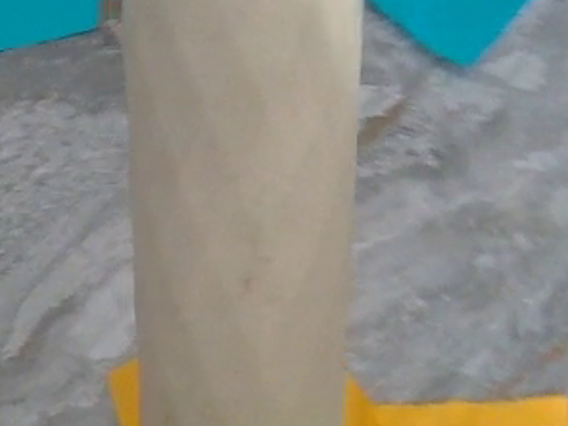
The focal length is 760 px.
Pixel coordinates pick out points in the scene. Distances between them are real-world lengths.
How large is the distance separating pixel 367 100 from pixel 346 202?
0.440 feet

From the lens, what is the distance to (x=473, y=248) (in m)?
0.194

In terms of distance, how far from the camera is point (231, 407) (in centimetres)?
6.7

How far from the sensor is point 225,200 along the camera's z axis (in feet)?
0.210

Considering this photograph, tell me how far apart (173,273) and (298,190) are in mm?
13

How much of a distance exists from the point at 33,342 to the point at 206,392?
0.119 meters

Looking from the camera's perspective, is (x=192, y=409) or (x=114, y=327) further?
(x=114, y=327)

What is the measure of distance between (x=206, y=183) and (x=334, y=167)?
0.012 metres

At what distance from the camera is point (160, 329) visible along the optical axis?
68mm

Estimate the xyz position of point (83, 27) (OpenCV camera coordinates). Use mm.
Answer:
(-52, -48, 196)

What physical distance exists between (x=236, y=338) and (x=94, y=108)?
137 millimetres

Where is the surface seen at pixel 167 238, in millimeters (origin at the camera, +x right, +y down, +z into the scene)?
(-10, 2, 66)

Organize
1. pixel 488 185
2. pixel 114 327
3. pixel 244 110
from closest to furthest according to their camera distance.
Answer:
pixel 244 110
pixel 114 327
pixel 488 185

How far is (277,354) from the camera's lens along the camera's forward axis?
67 millimetres

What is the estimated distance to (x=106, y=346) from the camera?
0.572 feet

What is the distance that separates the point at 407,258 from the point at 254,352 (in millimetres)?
129

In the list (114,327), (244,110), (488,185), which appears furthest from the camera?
(488,185)

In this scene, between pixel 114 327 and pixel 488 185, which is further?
pixel 488 185

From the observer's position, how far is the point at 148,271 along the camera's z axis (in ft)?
0.224

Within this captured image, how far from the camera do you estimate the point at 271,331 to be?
0.066 metres

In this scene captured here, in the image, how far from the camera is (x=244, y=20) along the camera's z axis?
0.203ft

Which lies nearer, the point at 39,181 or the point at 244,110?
the point at 244,110

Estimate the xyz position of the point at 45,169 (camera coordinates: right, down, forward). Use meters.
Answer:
(-0.059, -0.011, 0.184)
